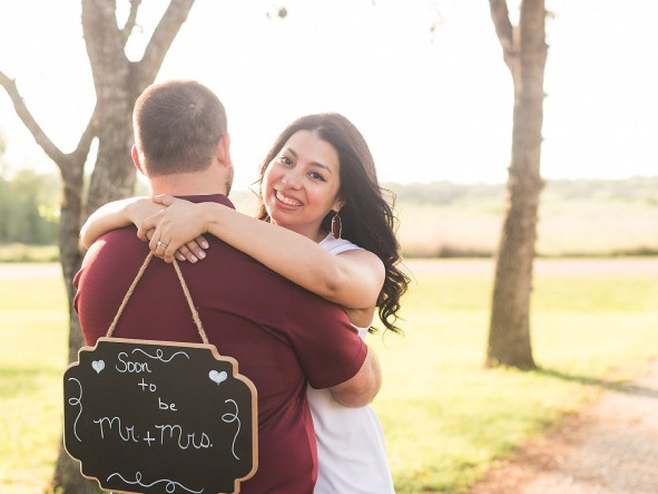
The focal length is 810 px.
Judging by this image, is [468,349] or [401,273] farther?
[468,349]

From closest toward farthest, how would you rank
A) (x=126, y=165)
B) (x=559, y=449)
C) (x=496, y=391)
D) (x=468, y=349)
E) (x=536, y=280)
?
(x=126, y=165)
(x=559, y=449)
(x=496, y=391)
(x=468, y=349)
(x=536, y=280)

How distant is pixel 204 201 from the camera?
1888 millimetres

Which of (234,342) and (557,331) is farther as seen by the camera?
(557,331)

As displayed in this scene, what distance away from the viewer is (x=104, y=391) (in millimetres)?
1927

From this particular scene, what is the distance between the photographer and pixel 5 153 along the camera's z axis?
62.7 metres

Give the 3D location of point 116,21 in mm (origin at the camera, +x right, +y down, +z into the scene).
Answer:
(-1401, -1481, 5326)

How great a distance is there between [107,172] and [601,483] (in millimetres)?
4212

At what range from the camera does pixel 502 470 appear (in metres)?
6.34

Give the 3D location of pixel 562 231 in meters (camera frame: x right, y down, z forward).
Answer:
(12.57, -0.83, 43.40)

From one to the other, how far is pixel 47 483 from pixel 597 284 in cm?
1994

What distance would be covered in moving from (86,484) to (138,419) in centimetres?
436

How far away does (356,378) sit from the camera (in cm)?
193

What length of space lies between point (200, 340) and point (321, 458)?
21.0 inches

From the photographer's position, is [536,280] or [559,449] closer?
[559,449]

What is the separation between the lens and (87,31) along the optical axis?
17.3 feet

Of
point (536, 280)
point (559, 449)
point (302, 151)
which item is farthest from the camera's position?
point (536, 280)

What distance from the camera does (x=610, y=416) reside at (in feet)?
26.5

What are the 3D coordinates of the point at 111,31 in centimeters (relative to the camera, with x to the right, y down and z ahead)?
(-142, -140, 527)

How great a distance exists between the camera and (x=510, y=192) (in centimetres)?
1048

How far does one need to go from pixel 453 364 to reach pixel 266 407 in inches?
384

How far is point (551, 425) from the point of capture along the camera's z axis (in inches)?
304

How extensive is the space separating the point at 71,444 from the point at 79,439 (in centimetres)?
3
